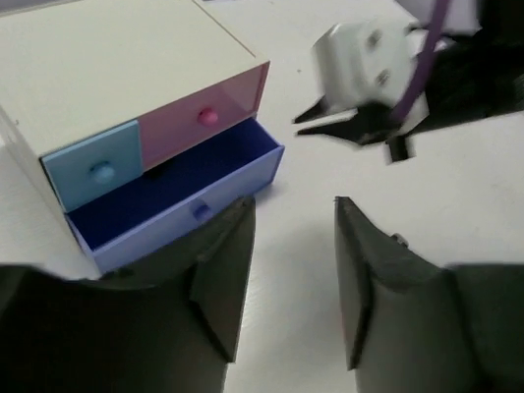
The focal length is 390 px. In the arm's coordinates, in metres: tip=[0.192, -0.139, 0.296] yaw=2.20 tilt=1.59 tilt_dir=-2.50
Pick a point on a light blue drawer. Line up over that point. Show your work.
Light blue drawer: at (93, 169)
Spot straight below the gripper: (215, 370)
Error right in the image ≈ -0.132 m
Error up in the image ≈ 0.116 m
Image right, in the arm's axes = (cos(yaw), sin(yaw)) = (cos(2.20), sin(2.20)) = (-0.589, 0.808)
Image up, in the arm's axes = (-sin(yaw), cos(yaw)) = (-0.808, -0.589)
Move = error right × image right + error up × image up = -0.132 × (-0.589, 0.808) + 0.116 × (-0.808, -0.589) = (-0.016, -0.175) m
Goal = tip + move = (0.192, -0.139) + (-0.016, -0.175) = (0.176, -0.314) m
Distance to move = √((-0.016)² + (-0.175)²) = 0.176 m
Lined up before the move (within 0.02 m)? 0.176 ≥ 0.02, so no
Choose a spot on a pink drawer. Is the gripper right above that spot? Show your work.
Pink drawer: at (203, 116)
Spot straight below the gripper: (215, 370)
Error right in the image ≈ -0.057 m
Error up in the image ≈ 0.199 m
Image right, in the arm's axes = (cos(yaw), sin(yaw)) = (cos(2.20), sin(2.20)) = (-0.589, 0.808)
Image up, in the arm's axes = (-sin(yaw), cos(yaw)) = (-0.808, -0.589)
Move = error right × image right + error up × image up = -0.057 × (-0.589, 0.808) + 0.199 × (-0.808, -0.589) = (-0.127, -0.163) m
Goal = tip + move = (0.192, -0.139) + (-0.127, -0.163) = (0.065, -0.302) m
Distance to move = √((-0.127)² + (-0.163)²) = 0.207 m
Lined up (within 0.02 m)? 0.207 ≥ 0.02, so no
